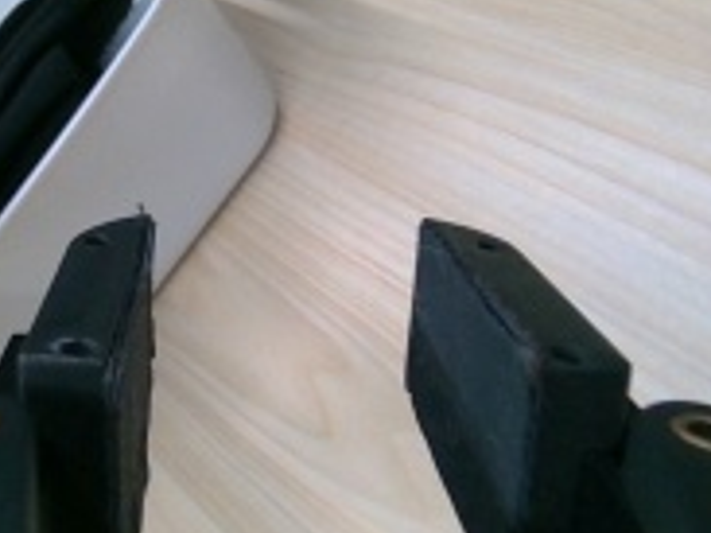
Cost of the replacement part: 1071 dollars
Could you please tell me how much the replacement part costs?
1071 dollars
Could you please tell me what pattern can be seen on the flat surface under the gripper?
It has a streaky wood-grain pattern.
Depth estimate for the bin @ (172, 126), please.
around 29.8 cm
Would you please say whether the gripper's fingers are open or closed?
The gripper's fingers are open.
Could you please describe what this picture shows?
It shows two dark gripper fingers above a light wood-grain surface, with part of a pale, round-cornered container holding something black at the upper left.
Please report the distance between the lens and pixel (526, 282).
around 8.9 cm
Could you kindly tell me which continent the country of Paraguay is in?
Paraguay is in South America.
